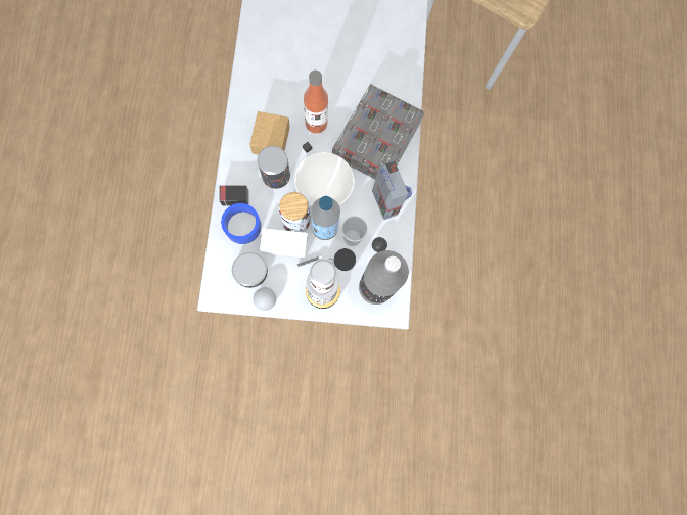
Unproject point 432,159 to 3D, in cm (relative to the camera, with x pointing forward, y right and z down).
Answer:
(227.6, 39.3, -43.0)

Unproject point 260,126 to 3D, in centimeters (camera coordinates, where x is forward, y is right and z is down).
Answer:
(132.0, -21.3, -33.5)

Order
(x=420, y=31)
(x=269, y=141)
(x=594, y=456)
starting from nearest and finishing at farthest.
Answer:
(x=269, y=141) < (x=420, y=31) < (x=594, y=456)

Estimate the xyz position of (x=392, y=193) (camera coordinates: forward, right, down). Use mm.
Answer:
(1176, 110, -145)

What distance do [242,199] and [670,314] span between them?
1900 mm

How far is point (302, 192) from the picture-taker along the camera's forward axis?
1326mm

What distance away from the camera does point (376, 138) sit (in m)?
1.327

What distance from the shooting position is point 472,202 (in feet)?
7.360

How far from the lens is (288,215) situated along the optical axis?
3.916 feet

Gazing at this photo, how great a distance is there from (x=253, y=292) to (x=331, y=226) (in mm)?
269

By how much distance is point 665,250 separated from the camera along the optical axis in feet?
7.342

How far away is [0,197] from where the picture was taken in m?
2.155

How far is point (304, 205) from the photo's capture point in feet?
3.936

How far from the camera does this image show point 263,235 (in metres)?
1.274

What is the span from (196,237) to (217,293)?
0.937 meters

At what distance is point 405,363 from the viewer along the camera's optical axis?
209.0 centimetres

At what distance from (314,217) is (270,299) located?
0.229 metres

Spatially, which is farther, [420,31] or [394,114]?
[420,31]

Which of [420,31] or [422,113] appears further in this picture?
[420,31]

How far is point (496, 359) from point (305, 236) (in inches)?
47.03

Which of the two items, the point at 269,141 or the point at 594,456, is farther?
the point at 594,456

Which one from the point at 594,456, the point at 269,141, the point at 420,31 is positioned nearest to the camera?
the point at 269,141

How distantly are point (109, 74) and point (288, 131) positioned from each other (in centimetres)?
135.8
